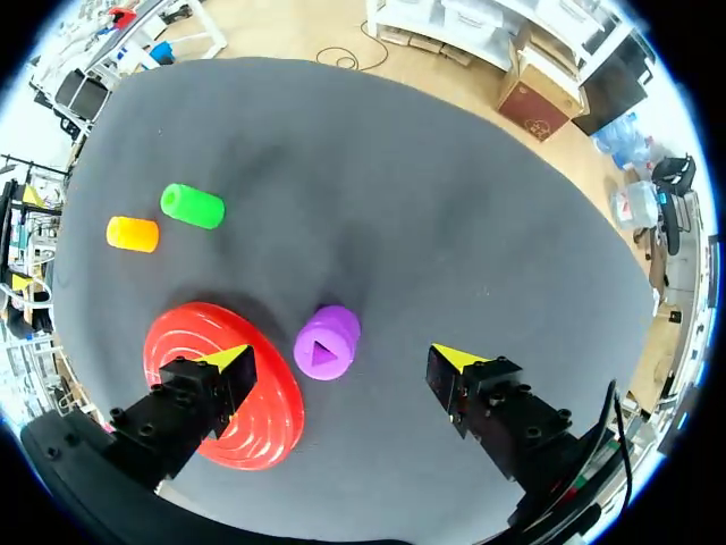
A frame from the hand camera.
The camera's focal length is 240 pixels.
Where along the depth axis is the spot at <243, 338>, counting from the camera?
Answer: 16.1 cm
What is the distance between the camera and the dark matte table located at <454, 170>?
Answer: 16.1 cm
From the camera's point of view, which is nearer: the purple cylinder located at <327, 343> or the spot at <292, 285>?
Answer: the purple cylinder located at <327, 343>
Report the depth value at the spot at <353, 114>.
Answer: 16.9 cm
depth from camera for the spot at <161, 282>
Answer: 18.5 cm
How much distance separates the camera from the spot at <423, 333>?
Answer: 16.3 cm
